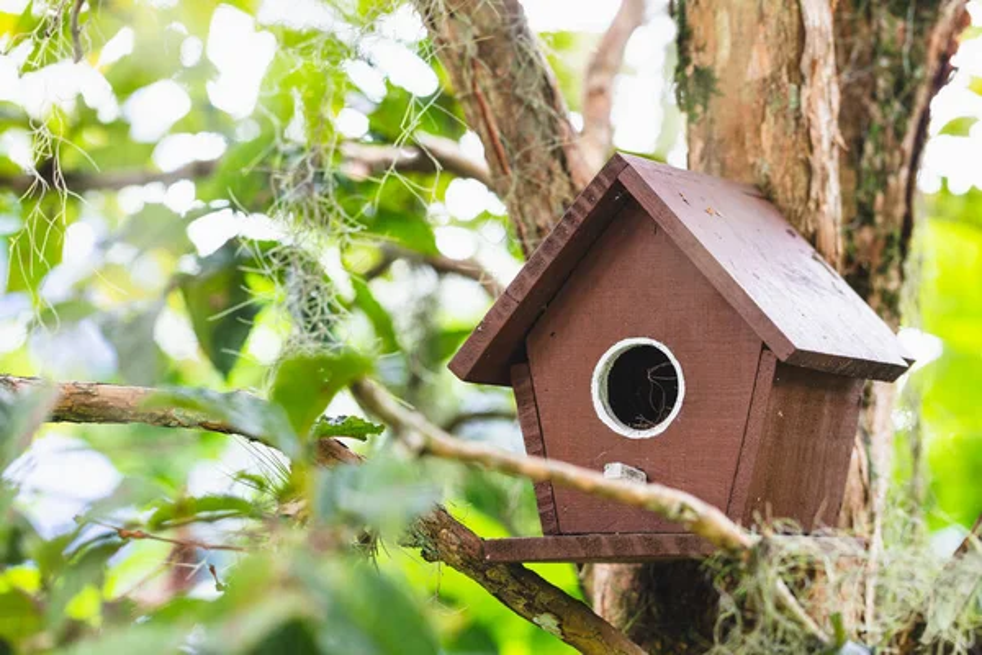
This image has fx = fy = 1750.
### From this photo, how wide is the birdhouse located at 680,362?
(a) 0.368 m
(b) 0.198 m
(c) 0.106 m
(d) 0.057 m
b

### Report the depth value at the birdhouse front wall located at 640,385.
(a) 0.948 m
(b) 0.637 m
a

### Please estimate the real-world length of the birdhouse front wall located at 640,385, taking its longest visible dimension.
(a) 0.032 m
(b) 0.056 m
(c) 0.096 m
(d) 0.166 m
d

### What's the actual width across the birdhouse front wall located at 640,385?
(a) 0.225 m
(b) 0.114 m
b

